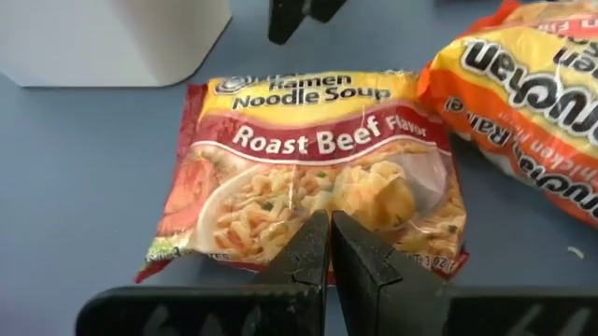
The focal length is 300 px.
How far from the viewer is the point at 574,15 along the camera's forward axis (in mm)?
134

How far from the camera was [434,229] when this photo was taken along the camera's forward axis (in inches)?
4.13

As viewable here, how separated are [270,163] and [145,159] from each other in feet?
0.358

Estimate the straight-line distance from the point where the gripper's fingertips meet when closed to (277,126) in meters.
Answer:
0.044

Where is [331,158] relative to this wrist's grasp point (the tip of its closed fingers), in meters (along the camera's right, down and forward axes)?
(0.001, -0.024, 0.004)

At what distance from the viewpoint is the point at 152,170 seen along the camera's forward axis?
177 mm

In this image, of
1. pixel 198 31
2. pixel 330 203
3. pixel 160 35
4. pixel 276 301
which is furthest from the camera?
pixel 198 31

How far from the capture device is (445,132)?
0.127 meters

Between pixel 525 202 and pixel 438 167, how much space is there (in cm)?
5.1

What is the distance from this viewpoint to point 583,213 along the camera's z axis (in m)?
0.109

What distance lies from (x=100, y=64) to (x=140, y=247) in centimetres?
14.9

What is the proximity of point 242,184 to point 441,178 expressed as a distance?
73 mm

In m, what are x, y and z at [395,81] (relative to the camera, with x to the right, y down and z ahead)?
(0.041, -0.039, 0.131)

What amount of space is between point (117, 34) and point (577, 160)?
0.800 feet

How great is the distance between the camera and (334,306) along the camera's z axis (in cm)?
11.7

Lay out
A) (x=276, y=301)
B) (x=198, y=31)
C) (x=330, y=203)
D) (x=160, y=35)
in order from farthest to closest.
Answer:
(x=198, y=31) → (x=160, y=35) → (x=330, y=203) → (x=276, y=301)

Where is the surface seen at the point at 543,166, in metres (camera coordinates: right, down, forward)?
(0.091, -0.002, 0.112)

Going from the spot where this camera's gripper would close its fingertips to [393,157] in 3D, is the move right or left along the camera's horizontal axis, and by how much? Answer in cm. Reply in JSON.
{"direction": "right", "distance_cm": 2.4}

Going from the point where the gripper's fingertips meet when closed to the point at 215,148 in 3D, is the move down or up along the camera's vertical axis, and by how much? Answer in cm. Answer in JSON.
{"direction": "up", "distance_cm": 2.8}

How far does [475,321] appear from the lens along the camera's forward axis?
0.036 metres

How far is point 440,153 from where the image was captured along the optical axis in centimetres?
11.8

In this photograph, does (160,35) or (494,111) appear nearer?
(494,111)

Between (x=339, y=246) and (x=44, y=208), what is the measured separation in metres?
0.179

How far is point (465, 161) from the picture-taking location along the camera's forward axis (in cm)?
14.9

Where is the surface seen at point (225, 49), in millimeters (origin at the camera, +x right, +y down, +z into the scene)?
(-63, -102, 252)

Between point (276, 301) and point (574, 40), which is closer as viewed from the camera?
point (276, 301)
